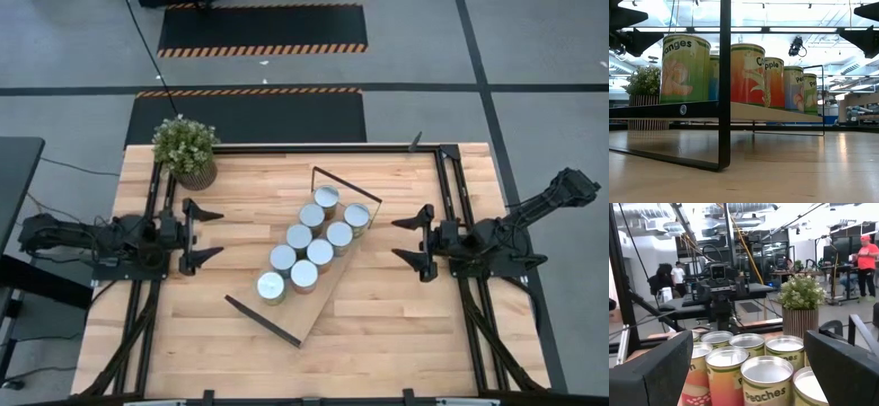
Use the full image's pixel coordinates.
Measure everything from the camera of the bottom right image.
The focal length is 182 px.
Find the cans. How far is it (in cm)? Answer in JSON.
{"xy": [747, 366], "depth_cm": 25.0}
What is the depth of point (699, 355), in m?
0.30
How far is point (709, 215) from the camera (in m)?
4.56
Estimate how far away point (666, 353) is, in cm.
7.2
